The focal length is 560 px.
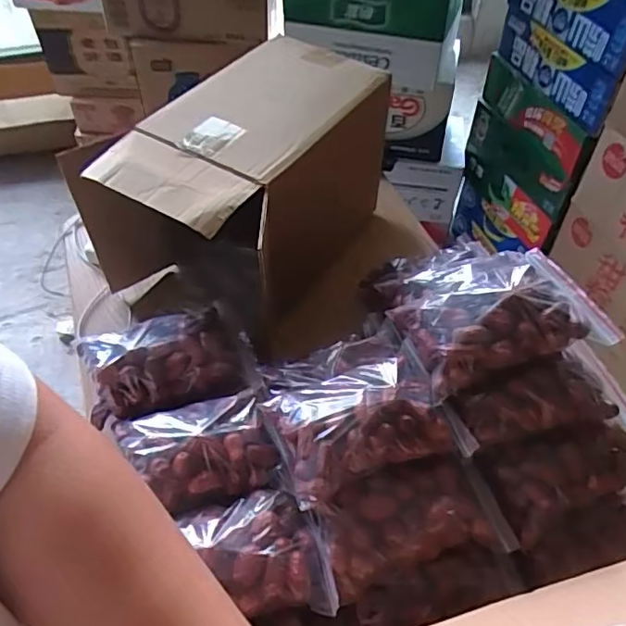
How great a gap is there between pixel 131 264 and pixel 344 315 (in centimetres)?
34.3

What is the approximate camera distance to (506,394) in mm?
536

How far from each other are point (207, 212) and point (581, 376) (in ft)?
1.362

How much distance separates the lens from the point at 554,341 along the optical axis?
1.718 feet

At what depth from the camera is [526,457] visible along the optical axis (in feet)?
1.771

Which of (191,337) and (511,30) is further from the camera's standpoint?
(511,30)

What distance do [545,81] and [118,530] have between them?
141.9 cm

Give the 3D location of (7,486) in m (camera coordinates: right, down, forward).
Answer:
(-0.144, 0.082, 0.263)

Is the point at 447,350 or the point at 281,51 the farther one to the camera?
the point at 281,51

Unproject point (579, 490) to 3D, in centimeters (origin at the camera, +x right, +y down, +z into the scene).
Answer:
(25.1, 16.7, 52.7)

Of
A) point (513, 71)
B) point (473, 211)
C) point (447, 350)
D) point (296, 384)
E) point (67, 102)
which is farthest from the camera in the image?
point (67, 102)

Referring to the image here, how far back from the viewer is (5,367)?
0.915 feet

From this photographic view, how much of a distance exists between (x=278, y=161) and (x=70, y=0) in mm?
1603

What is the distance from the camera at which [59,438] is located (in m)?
0.279

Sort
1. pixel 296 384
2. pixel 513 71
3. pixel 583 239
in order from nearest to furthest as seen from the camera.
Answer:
pixel 296 384, pixel 583 239, pixel 513 71

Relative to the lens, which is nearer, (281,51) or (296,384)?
(296,384)

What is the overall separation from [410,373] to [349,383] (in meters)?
0.061

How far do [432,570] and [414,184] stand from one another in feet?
4.471

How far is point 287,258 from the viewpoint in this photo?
0.826m

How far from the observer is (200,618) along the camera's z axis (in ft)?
0.861

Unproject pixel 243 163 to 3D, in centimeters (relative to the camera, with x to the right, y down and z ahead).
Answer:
(-8.1, -17.4, 65.0)

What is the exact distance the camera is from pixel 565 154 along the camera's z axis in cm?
134.4

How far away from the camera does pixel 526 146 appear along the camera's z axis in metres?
1.447
